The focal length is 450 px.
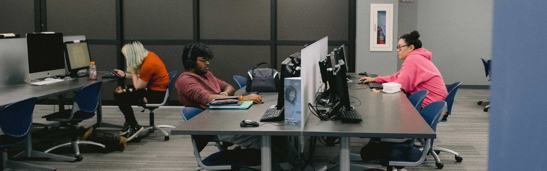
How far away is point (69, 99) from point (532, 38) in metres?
7.05

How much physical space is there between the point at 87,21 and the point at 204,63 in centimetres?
400

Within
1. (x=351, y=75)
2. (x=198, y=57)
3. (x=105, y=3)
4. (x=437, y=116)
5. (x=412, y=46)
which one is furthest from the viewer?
(x=105, y=3)

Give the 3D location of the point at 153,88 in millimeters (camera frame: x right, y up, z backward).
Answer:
(-1292, -29, -4836)

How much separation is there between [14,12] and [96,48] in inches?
53.6

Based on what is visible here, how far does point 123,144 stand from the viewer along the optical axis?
14.5ft

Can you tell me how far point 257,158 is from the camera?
2721 mm

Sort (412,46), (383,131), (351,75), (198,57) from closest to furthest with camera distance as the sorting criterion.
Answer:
(383,131) < (198,57) < (412,46) < (351,75)

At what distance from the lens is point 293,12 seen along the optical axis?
6.64 metres

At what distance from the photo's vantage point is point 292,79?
253 centimetres

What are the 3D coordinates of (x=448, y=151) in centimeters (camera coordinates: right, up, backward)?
(158, -60, -407)

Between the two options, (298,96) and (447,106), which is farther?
(447,106)

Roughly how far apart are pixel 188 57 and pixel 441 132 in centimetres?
316

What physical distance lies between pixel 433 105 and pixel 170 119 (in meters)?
3.78

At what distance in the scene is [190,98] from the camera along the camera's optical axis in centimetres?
347

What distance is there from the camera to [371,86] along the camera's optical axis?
4.39 m

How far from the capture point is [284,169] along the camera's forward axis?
11.5ft

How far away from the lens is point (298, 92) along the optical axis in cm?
252

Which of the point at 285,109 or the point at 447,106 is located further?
the point at 447,106

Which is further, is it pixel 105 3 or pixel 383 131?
pixel 105 3

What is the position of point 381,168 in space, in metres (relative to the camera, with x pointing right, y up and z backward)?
(0.84, -0.65, -3.51)

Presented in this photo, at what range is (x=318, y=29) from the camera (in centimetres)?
664

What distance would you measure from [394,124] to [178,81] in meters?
1.72
